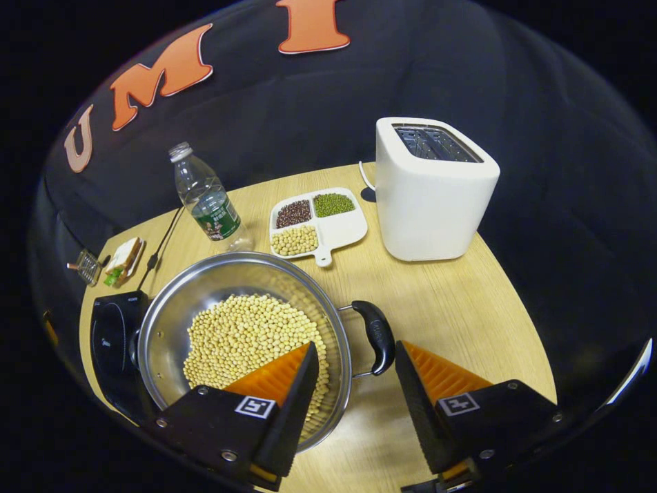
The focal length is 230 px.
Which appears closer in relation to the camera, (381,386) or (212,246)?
(381,386)

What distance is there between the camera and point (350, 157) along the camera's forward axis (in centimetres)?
52.7

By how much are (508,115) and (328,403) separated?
0.783m

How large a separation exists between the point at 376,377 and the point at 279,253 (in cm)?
21.7

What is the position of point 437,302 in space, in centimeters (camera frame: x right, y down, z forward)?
(12.6, 7.5, 22.9)

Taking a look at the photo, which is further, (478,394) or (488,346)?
(488,346)

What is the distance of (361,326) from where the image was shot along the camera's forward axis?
0.227 m

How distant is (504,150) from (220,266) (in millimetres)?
749

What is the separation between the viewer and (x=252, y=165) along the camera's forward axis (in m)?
0.512

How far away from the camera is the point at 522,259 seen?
20.63 inches

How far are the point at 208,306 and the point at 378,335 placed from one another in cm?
22.7

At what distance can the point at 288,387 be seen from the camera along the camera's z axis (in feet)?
0.285

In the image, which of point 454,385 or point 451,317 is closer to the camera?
point 454,385

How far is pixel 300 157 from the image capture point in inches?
20.36

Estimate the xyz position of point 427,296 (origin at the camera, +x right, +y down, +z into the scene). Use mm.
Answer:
(116, 68, 237)

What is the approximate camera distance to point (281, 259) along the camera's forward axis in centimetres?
21.9

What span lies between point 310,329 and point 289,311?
3.7 centimetres

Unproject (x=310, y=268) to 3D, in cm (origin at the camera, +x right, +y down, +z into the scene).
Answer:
(-2.4, 3.4, 29.6)

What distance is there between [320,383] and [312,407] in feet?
0.096

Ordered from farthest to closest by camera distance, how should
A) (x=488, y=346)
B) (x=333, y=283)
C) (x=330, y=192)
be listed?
1. (x=330, y=192)
2. (x=333, y=283)
3. (x=488, y=346)

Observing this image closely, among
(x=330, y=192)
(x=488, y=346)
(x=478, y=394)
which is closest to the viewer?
(x=478, y=394)

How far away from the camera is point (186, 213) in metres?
0.470

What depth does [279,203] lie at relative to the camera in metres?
0.394
